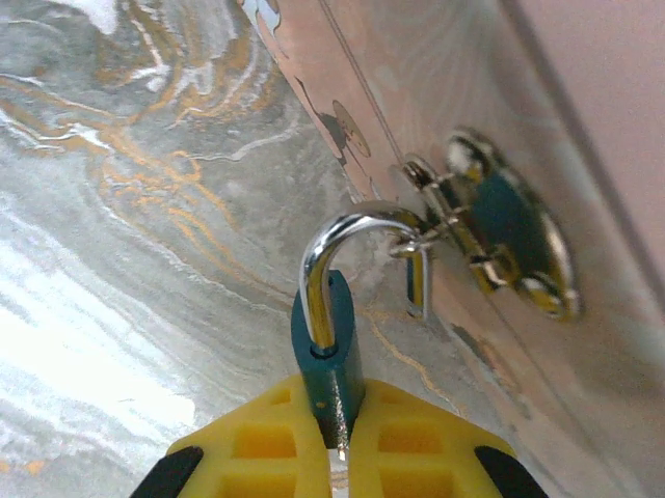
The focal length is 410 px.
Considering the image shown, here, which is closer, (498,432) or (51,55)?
(51,55)

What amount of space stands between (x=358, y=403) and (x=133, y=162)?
0.083 m

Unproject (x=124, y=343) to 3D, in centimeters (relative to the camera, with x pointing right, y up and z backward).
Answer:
(-5.7, -2.6, -11.0)

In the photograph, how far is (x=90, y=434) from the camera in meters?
0.110

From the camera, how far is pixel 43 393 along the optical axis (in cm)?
10.8

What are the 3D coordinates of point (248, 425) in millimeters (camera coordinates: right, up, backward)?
(-15, -31, -71)

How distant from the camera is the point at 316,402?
0.237 feet

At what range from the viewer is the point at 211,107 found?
4.25 inches

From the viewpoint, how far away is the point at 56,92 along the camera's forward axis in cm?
10.3

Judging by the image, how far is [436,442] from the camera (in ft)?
0.219

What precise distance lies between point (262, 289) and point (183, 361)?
30mm

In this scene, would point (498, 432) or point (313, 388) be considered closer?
point (313, 388)

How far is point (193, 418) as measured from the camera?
114 mm

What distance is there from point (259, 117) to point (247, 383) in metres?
0.074

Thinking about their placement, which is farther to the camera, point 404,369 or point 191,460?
point 404,369

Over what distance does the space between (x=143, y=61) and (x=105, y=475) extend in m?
0.113

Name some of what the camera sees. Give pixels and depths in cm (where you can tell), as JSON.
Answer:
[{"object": "padlock", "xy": [327, 342], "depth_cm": 6.8}, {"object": "shiny silver latch", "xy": [499, 233]}]

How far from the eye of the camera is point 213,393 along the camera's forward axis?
0.374 ft
